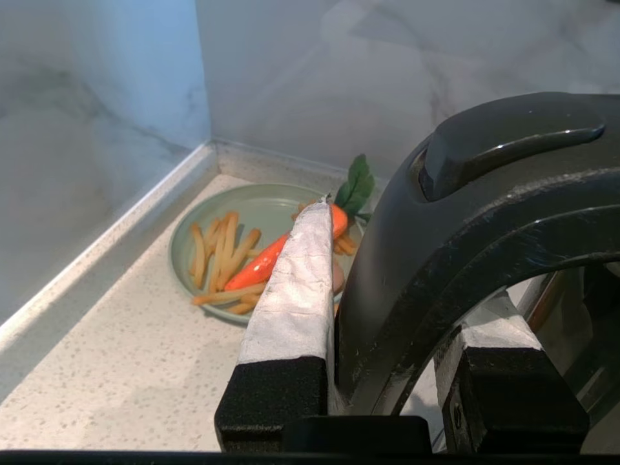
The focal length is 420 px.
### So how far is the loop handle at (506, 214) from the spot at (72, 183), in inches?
15.1

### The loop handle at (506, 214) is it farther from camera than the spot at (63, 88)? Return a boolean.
False

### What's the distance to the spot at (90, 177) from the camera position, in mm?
391

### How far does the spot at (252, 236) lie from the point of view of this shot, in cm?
46.4

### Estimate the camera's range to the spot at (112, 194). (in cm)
42.1

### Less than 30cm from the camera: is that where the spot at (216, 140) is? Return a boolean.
False

